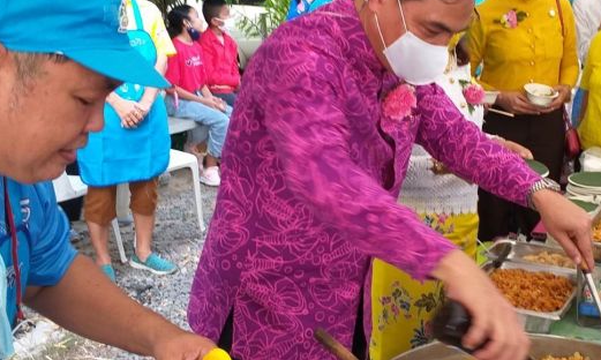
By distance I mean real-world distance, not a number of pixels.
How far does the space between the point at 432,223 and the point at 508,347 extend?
1396 mm

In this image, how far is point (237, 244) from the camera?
4.86 ft

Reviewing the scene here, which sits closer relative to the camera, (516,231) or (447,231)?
(447,231)

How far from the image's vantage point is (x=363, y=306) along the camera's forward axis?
1573 mm

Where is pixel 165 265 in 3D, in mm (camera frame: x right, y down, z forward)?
(-800, 510, 4497)

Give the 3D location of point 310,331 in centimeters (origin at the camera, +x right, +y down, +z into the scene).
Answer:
(2, 31, 151)

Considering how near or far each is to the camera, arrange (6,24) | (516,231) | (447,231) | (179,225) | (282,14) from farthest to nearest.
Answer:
1. (282,14)
2. (179,225)
3. (516,231)
4. (447,231)
5. (6,24)

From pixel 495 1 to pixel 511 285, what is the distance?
209cm

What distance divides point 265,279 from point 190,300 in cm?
27

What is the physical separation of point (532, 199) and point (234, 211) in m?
0.68

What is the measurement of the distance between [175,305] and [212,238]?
2.63m

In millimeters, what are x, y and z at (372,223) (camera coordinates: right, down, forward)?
(111, 67, 1155)

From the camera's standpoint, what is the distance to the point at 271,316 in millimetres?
1518

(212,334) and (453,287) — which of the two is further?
(212,334)

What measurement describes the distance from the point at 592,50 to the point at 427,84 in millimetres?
2333

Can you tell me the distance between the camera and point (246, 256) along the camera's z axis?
1.48m

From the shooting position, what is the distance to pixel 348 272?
1500 millimetres

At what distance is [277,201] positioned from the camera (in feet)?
4.69

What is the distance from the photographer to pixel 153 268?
4.49 meters

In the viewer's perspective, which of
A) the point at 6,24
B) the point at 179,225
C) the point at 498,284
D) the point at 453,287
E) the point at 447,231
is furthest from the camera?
the point at 179,225

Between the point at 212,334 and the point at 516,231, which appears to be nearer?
the point at 212,334

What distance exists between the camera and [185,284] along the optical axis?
14.2 ft

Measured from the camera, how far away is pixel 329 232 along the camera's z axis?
145 centimetres
